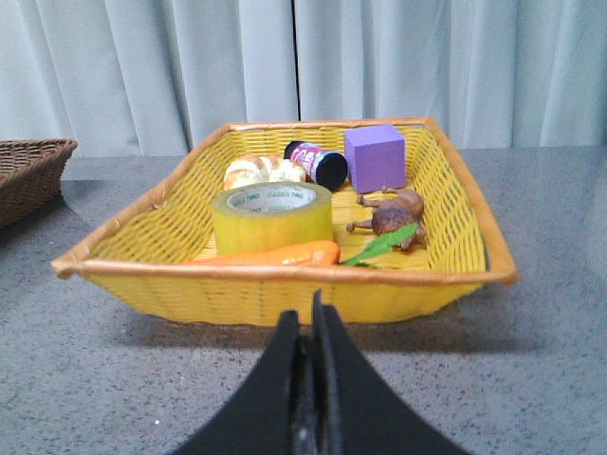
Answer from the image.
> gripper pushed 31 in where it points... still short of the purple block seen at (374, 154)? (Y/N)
N.
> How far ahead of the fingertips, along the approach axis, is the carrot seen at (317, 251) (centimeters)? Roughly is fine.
21 cm from the fingertips.
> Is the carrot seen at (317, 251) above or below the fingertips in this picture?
In the picture, the carrot seen at (317, 251) is above the fingertips.
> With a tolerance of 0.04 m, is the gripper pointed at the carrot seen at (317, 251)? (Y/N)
N.
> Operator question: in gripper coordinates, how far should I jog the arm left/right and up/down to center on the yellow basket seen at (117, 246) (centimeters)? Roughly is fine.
Move the gripper 14 cm left and 7 cm down.
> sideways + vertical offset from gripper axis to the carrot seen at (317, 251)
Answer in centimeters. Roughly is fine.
The in-plane displacement from the gripper axis to the carrot seen at (317, 251) amounts to 1 cm right and 7 cm down.
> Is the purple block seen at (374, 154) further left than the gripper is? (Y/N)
N.
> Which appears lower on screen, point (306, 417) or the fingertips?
Point (306, 417) is lower in the shot.
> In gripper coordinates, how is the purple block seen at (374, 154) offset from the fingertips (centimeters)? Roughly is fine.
In the gripper's own frame, the offset from the fingertips to the purple block seen at (374, 154) is 8 cm right, 5 cm down and 42 cm forward.
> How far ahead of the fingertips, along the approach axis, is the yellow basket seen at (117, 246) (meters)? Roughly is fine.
Approximately 0.22 m.
